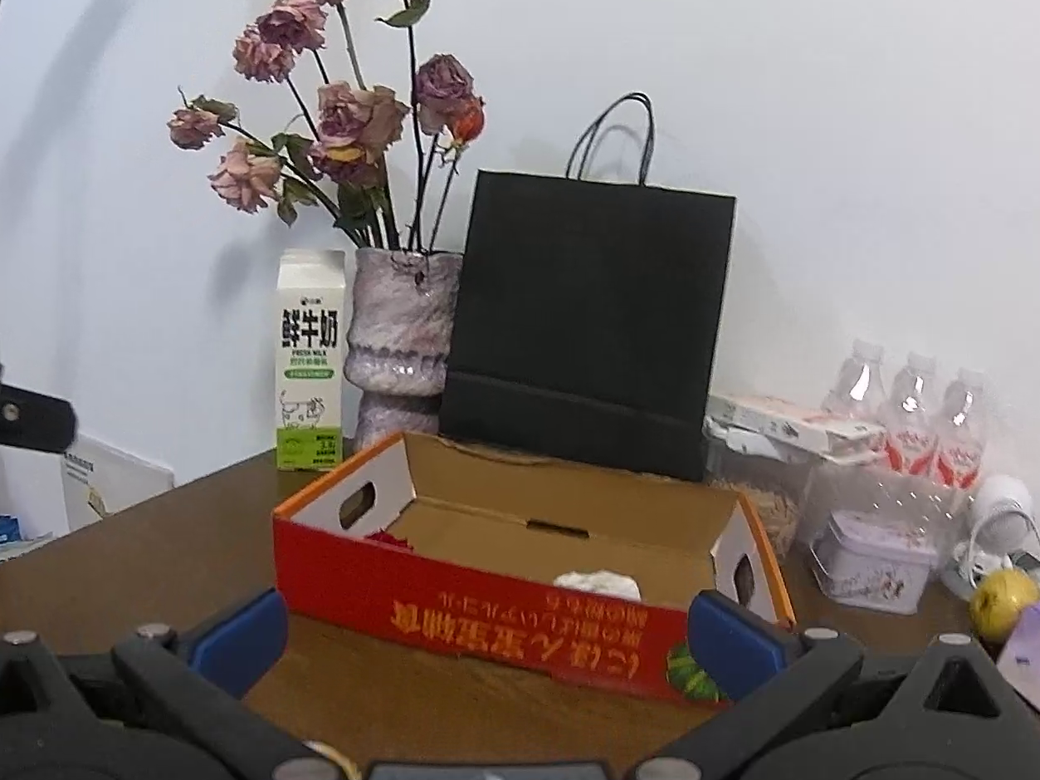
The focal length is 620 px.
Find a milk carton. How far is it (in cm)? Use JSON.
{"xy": [312, 365], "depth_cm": 62.7}
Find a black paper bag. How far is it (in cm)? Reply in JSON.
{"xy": [588, 331], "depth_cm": 55.3}
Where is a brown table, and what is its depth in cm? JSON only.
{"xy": [157, 564], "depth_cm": 43.4}
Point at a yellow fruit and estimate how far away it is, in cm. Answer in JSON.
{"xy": [1003, 601], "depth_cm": 38.7}
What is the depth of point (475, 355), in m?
0.601
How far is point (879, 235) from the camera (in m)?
0.516
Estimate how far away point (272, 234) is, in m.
0.796
